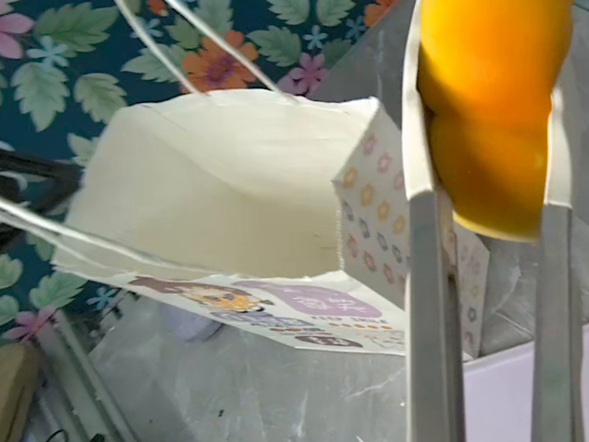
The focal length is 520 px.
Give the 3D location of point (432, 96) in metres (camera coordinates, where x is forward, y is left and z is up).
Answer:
(0.126, -0.033, 0.029)

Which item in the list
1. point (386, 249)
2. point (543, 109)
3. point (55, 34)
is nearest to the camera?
point (543, 109)

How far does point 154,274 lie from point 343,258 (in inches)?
5.48

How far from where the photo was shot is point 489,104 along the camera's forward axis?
4.72 inches

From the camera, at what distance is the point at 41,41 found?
0.658 metres

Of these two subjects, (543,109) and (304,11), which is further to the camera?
(304,11)

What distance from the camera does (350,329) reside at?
1.471 feet

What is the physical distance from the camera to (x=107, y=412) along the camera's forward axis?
2.332 ft

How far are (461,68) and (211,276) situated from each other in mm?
267

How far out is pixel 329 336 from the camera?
1.633 feet

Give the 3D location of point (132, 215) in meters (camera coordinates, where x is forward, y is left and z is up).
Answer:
(0.441, 0.106, 0.003)

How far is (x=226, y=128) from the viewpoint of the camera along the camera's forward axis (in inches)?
16.66

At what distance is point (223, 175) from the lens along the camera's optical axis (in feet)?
1.556

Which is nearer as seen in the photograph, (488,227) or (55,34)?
(488,227)

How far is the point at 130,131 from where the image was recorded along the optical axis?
44.3 cm

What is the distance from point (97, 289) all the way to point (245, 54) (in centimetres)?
35.8

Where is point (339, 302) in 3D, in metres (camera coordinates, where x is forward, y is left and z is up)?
(0.362, -0.031, -0.051)

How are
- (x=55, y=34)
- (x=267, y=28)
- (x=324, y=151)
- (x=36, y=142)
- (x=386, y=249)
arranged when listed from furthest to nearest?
(x=267, y=28)
(x=36, y=142)
(x=55, y=34)
(x=324, y=151)
(x=386, y=249)

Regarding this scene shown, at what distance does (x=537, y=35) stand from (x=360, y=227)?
20.6 centimetres

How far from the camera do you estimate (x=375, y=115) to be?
1.039 feet

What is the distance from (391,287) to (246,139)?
6.34 inches

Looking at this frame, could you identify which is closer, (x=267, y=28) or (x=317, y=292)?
(x=317, y=292)

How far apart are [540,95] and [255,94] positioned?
0.915 ft
